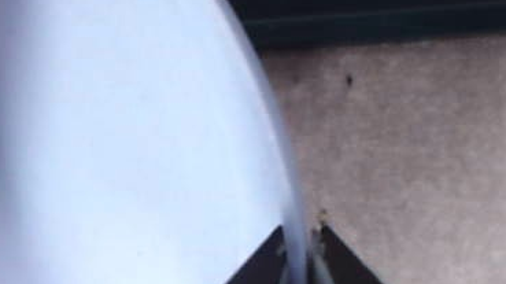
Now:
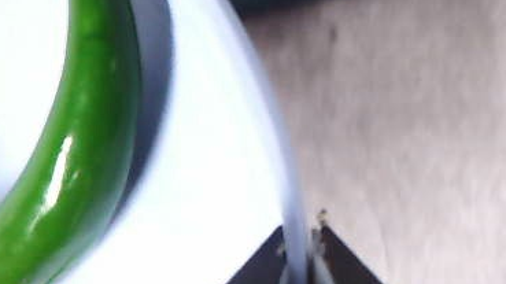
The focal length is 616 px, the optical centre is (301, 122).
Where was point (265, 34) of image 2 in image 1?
[280, 72]
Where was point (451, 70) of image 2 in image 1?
[460, 133]
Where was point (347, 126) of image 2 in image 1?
[350, 171]
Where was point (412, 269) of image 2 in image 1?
out of view
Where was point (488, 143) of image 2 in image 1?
[486, 206]
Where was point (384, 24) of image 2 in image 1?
[401, 79]
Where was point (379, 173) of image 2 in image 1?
[375, 220]
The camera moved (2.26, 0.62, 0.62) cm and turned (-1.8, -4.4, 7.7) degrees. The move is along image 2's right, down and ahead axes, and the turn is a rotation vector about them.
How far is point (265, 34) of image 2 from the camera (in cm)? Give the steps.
Match in image 1: (280, 72)
Lens distortion: small
Corrected for the turn = (280, 72) rotated by (1.8, 4.4, -7.7) degrees = (319, 53)
Disparity in x = 319 - 265 = 54 px
Pixels from centre = 319 - 301 = 18 px
Depth = (focal length × move right - pixels from centre × move ahead) / disparity = (616 × 2.26 - 18 × 0.62) / 54 = (1392.16 - 11.16) / 54 = 1381 / 54 = 25.6 cm
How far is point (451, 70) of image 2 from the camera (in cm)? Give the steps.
Match in image 1: (460, 133)
Lens distortion: small
Corrected for the turn = (460, 133) rotated by (1.8, 4.4, -7.7) degrees = (510, 89)
Disparity in x = 510 - 451 = 59 px
Pixels from centre = 510 - 301 = 209 px
Depth = (focal length × move right - pixels from centre × move ahead) / disparity = (616 × 2.26 - 209 × 0.62) / 59 = (1392.16 - 129.58) / 59 = 1262.58 / 59 = 21.4 cm
